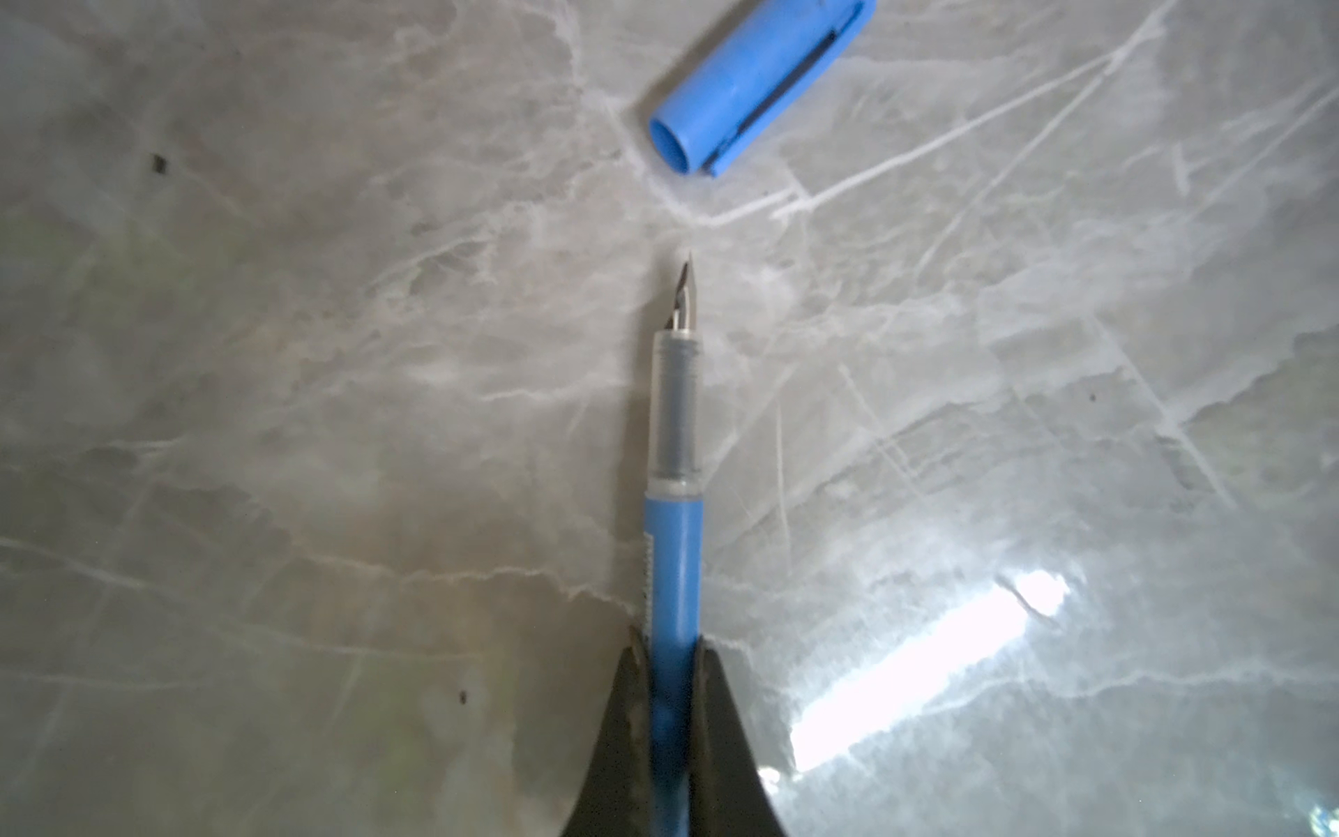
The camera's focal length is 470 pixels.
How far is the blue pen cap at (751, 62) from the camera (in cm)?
8.8
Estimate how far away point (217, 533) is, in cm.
9.7
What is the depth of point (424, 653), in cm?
9.8
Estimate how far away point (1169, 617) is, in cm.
10.3
